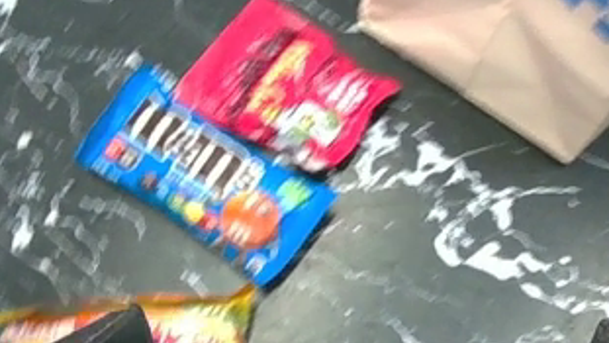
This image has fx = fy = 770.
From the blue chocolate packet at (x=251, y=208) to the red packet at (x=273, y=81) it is 8.0 cm.
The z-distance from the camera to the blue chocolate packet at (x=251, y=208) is 41.0 cm.
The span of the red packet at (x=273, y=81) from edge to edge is 10.3 cm.
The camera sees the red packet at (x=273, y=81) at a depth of 44.1 cm.
